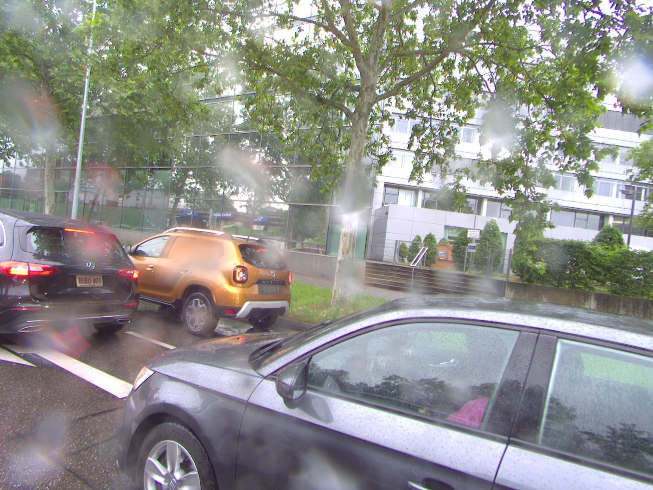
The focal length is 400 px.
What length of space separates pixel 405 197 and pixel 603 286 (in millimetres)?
28899

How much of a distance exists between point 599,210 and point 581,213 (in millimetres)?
2066

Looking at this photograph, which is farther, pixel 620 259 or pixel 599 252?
pixel 599 252

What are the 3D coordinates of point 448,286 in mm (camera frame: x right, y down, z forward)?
(5407, 1760, 17823)

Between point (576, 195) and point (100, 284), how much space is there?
169 ft

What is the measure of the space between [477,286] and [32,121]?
20.0m

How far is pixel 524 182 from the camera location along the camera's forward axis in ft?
28.4

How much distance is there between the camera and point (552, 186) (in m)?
8.42

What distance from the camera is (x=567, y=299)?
15.2m

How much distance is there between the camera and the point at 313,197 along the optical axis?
2888 centimetres

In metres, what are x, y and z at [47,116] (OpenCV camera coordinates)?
(-10.96, -4.85, 15.79)

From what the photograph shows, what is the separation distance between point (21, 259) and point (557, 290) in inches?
646

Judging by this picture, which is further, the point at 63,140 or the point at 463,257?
the point at 463,257

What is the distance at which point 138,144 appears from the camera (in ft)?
59.6

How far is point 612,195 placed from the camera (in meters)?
47.0

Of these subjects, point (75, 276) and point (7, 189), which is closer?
point (75, 276)

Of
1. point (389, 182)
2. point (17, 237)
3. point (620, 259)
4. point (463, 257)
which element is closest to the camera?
point (17, 237)

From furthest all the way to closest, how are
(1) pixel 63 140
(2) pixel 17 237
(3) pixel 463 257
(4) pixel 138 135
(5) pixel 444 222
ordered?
(5) pixel 444 222
(3) pixel 463 257
(1) pixel 63 140
(4) pixel 138 135
(2) pixel 17 237

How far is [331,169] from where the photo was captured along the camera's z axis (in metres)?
14.1

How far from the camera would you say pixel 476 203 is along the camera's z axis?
151 feet

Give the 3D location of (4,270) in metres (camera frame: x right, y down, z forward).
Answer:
(-3.43, 0.26, 4.23)

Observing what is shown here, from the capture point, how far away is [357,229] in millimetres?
9983

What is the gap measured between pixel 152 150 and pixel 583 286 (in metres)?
18.3
